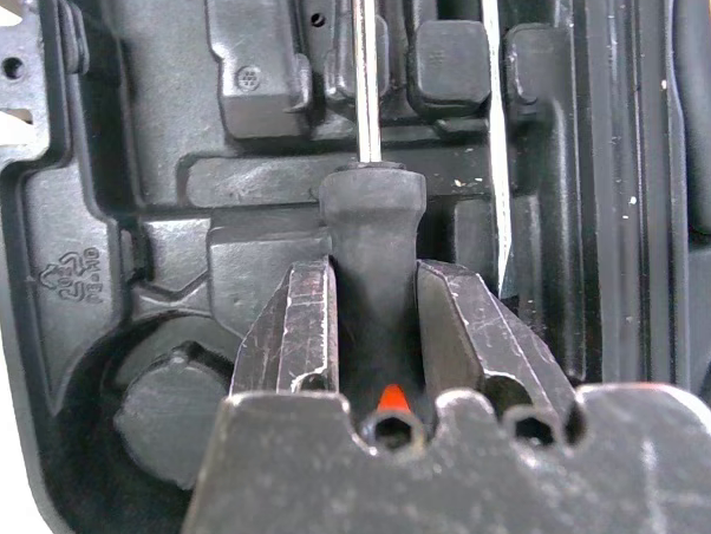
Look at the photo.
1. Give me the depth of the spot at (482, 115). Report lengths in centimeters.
11.7 cm
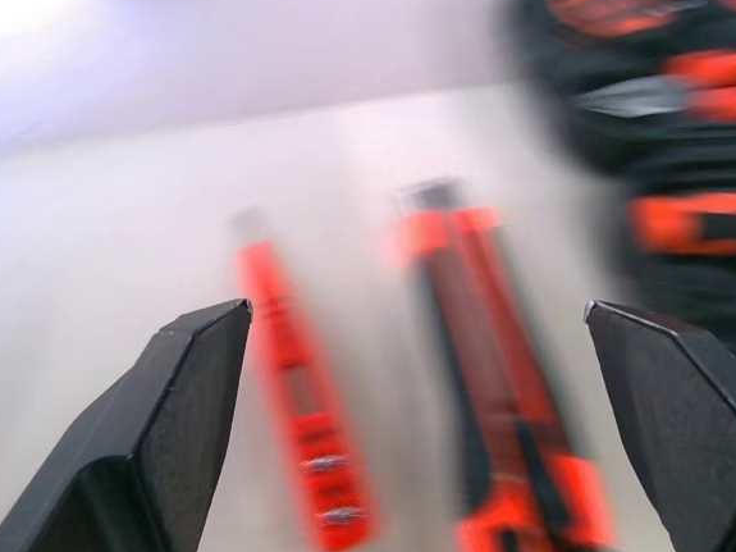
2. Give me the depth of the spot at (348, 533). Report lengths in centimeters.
12.9 cm
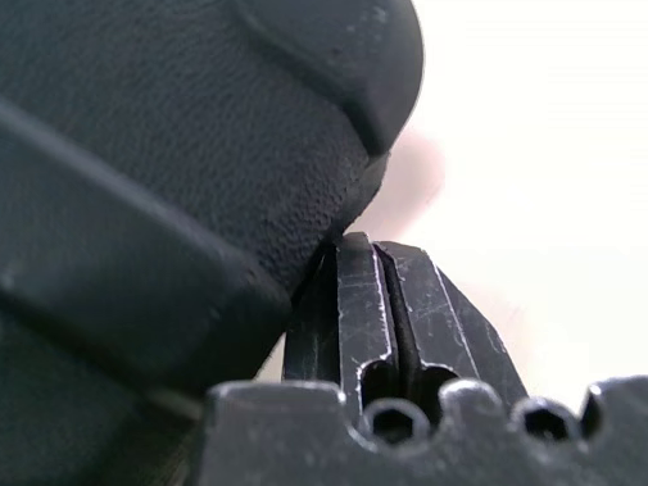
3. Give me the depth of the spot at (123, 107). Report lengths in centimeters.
6.3 cm
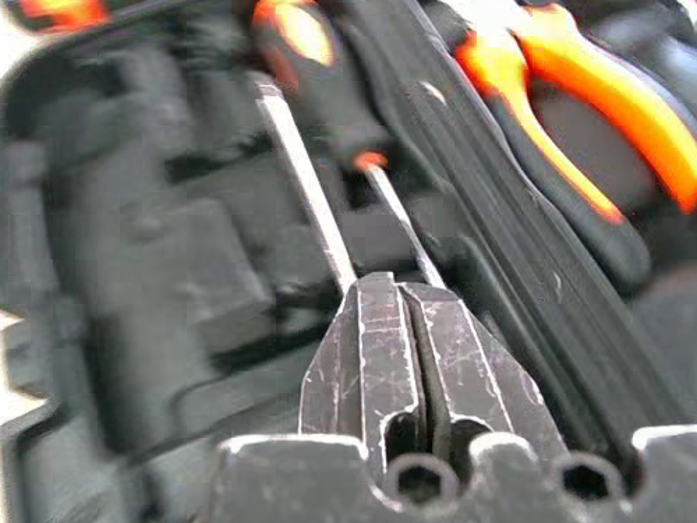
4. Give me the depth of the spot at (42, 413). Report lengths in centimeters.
14.2 cm
